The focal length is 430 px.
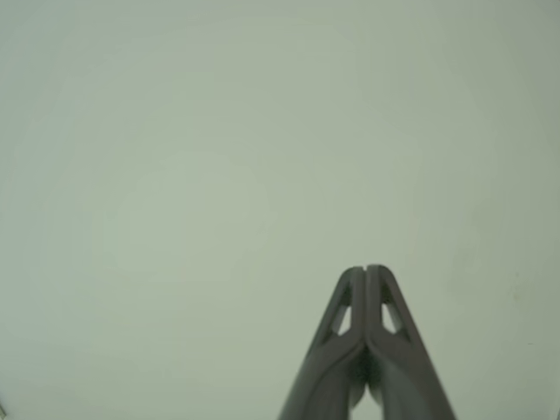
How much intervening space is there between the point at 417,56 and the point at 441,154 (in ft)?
0.460

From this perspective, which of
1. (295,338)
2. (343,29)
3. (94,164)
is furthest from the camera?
(295,338)

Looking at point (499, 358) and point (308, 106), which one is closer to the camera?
point (308, 106)

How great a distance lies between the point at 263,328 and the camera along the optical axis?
75.7 centimetres

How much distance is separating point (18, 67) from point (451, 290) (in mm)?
710

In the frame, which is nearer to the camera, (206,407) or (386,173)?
(386,173)

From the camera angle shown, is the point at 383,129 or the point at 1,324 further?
the point at 1,324

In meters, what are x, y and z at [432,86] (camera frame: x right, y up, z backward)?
(0.209, 0.170, -0.575)

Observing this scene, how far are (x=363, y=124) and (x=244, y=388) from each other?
1.773 ft

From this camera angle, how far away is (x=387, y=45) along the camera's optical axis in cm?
56.1

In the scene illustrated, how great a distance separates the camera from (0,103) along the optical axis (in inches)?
25.32

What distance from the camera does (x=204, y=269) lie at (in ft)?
2.362

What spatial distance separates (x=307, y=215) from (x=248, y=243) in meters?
0.106

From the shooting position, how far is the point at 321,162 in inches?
24.89

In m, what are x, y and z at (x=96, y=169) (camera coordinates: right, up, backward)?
(-0.259, 0.057, -0.668)

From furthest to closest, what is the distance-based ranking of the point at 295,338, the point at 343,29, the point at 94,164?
the point at 295,338 > the point at 94,164 > the point at 343,29

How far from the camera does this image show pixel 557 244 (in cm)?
64.3

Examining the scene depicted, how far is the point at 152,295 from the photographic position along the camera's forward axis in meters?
0.748

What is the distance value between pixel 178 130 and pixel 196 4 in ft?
0.532

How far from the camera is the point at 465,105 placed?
57.9 cm

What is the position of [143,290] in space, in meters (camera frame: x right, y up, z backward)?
(-0.221, -0.135, -0.746)

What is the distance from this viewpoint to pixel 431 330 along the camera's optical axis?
728mm

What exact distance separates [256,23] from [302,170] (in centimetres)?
20.0
